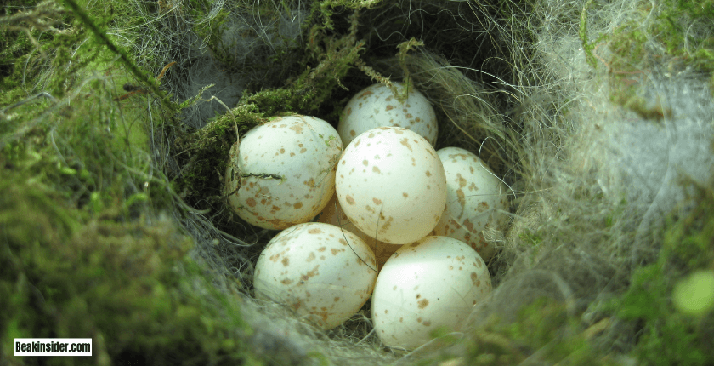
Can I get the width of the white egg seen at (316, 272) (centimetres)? 1.2
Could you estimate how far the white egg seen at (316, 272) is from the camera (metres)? 0.062
